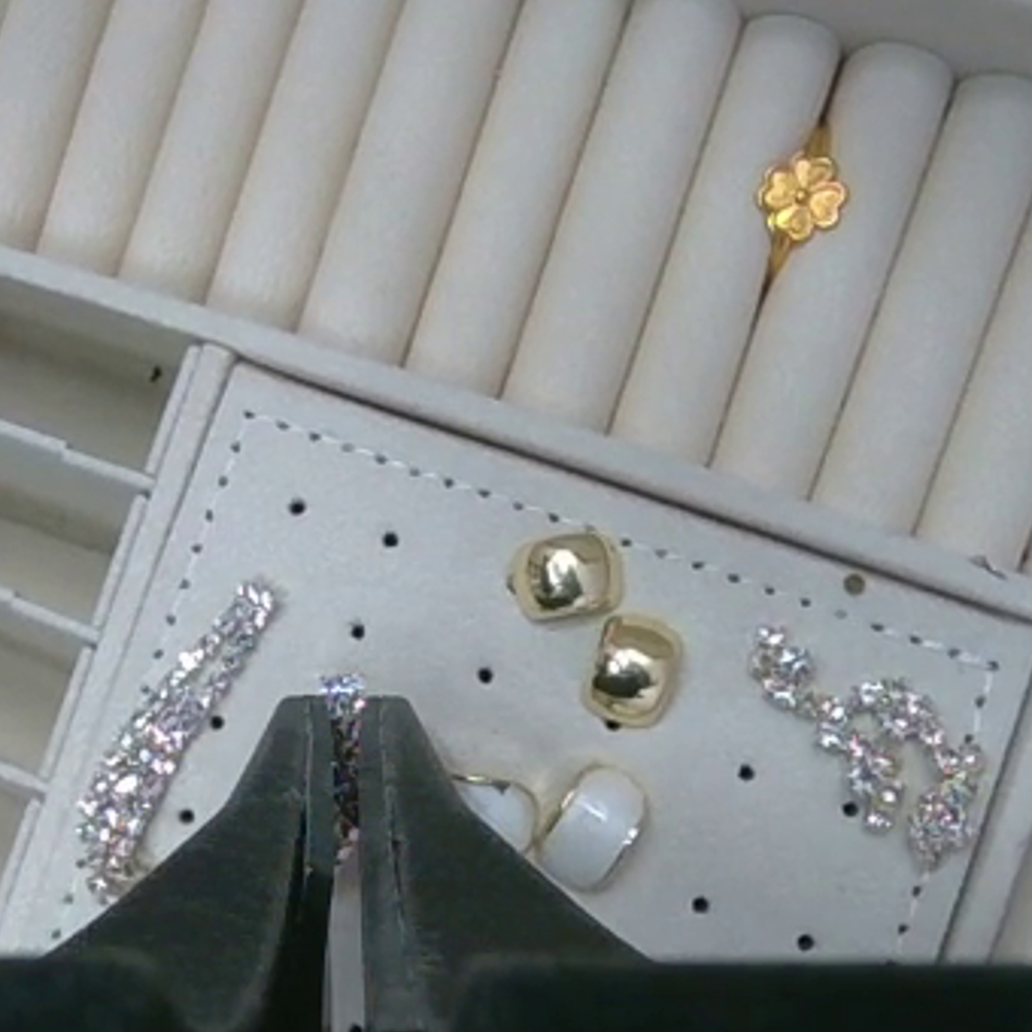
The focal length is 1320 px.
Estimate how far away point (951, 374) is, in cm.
15.8
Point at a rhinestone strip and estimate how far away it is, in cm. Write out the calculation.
Position in the image: (878, 723)
Endpoints: (757, 641), (977, 833)
Size in the image = √((977 − 757)² + (833 − 641)²) = 292 px
True size ≈ 3.2 cm
Distance from the camera = focal length × true size / size in the image = 1320 × 3.2 / 292 = 14.5 cm
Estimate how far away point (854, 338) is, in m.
0.161
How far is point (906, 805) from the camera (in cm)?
14.9
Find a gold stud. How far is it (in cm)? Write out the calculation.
Position in the image: (635, 669)
Endpoints: (616, 724), (651, 621)
Size in the image = √((651 − 616)² + (724 − 621)²) = 109 px
True size ≈ 1.3 cm
Distance from the camera = focal length × true size / size in the image = 1320 × 1.3 / 109 = 15.7 cm
